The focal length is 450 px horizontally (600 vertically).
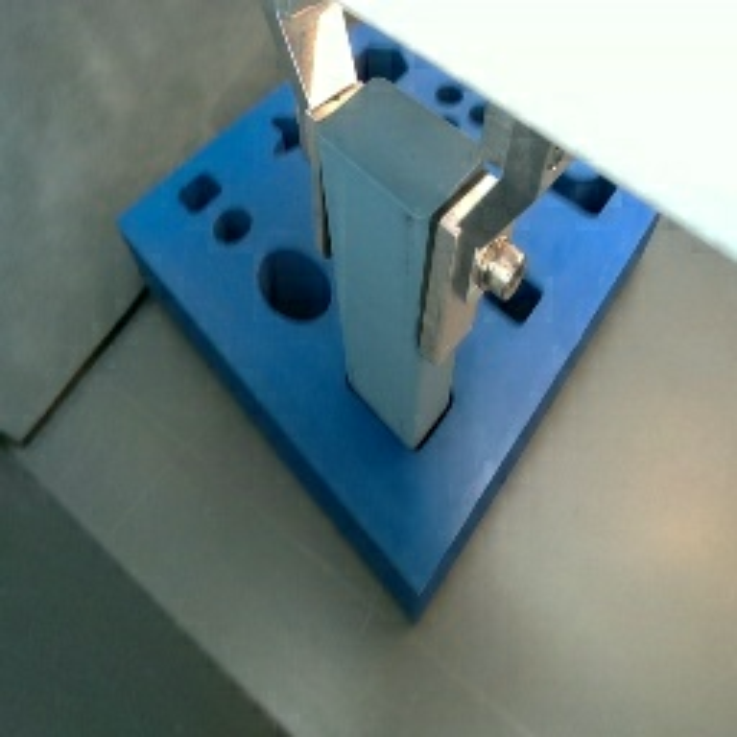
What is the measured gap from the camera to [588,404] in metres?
0.247

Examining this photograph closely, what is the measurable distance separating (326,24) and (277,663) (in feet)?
0.629

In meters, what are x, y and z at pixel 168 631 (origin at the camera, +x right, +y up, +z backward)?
(-0.086, -0.088, -0.201)

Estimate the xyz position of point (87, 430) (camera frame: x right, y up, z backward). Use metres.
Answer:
(-0.159, -0.026, -0.262)

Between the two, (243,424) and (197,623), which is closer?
(197,623)

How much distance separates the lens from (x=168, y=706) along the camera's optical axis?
0.152m

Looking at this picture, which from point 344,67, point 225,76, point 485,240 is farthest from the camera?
point 225,76

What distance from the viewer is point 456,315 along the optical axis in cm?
13.4

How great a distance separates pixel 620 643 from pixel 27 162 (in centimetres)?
36.5

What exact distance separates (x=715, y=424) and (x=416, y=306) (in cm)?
20.4

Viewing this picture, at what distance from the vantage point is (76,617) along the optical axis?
16.1cm

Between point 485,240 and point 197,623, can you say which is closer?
point 485,240

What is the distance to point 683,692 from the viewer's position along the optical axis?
189 millimetres

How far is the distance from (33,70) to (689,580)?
1.334 ft

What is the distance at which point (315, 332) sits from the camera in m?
0.218

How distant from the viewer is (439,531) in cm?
17.5

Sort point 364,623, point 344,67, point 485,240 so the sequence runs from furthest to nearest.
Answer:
point 364,623
point 344,67
point 485,240

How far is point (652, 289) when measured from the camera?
0.278m

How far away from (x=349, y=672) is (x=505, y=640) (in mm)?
71

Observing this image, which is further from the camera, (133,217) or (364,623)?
(133,217)

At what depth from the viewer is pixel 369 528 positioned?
0.177 meters

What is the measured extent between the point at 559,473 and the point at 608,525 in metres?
0.028

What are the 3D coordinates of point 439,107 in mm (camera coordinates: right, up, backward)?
(50, 126, -285)
